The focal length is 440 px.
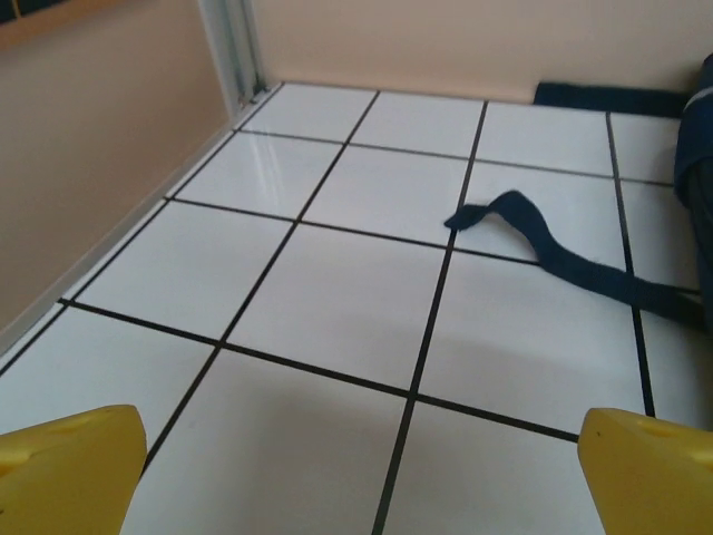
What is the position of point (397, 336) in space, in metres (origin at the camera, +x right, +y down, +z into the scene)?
(0.022, 0.033, 0.223)

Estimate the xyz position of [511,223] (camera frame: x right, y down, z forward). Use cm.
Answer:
(9.3, -2.8, 26.1)

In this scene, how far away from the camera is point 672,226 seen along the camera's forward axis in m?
0.267

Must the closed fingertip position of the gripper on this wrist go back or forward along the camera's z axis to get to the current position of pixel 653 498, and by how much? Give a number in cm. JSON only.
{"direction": "back", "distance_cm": 2.1}

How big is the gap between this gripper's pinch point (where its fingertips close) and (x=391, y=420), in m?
0.104

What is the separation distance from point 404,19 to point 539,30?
0.117 meters

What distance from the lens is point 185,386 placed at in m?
0.209

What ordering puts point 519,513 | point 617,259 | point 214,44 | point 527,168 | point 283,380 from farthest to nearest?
point 214,44
point 527,168
point 617,259
point 283,380
point 519,513

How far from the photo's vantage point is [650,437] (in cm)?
7.6

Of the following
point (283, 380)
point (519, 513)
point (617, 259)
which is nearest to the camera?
point (519, 513)

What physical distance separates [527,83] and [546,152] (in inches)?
4.09

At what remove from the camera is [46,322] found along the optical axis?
0.241m

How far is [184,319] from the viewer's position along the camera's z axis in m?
0.238

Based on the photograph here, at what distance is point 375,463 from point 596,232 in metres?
0.194

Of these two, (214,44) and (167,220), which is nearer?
(167,220)

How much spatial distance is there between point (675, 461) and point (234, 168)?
325mm

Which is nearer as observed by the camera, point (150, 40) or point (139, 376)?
point (139, 376)

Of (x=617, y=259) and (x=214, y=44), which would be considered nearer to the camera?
(x=617, y=259)

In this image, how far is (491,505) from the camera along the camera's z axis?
166 millimetres

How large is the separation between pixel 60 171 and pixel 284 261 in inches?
6.85

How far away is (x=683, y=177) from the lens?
0.255 metres

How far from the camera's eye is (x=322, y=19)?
422 mm

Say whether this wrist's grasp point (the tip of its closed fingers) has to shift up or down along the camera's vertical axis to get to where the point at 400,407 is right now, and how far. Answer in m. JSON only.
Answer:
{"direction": "down", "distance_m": 0.027}

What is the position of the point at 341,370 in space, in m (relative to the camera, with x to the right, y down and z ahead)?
(-0.006, 0.048, 0.211)

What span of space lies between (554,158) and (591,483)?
28.4 centimetres

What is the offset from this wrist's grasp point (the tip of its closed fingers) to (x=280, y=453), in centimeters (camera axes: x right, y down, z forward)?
(-3.3, 4.3, 9.1)

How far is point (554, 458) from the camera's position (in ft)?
0.579
